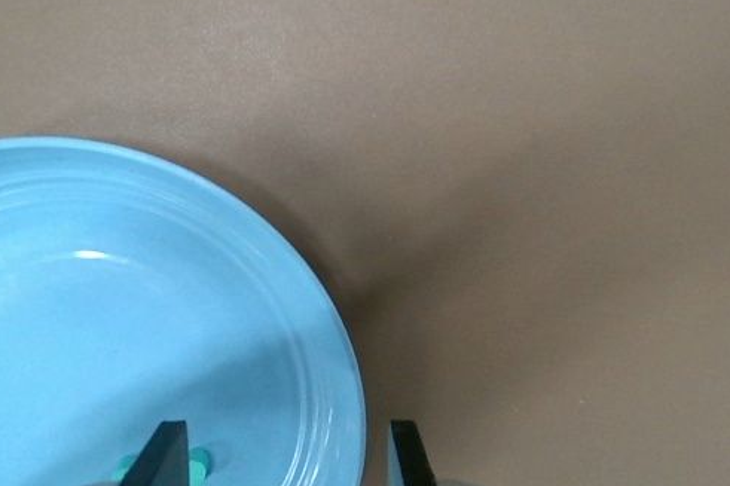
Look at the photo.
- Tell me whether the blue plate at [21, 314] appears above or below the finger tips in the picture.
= above
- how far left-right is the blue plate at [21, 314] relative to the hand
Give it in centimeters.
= left: 9.4
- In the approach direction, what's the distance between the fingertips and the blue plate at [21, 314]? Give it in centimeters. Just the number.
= 3.6
